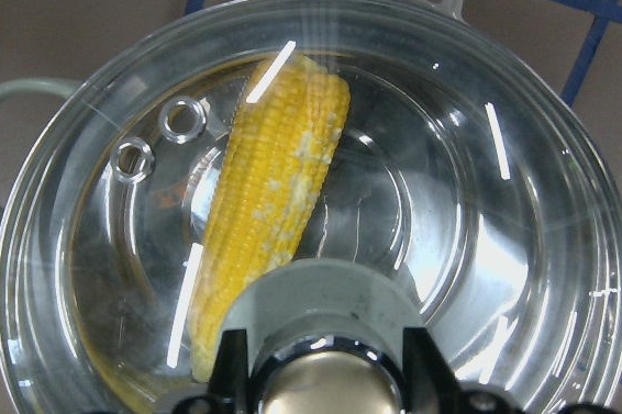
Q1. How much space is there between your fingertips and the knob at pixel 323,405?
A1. roughly 2.3 cm

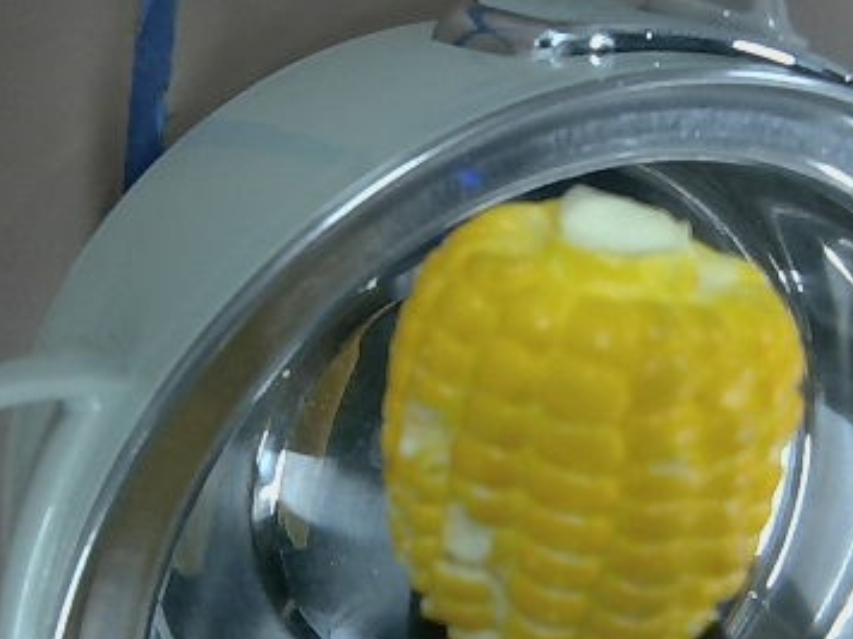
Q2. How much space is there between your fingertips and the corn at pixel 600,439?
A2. roughly 5.4 cm

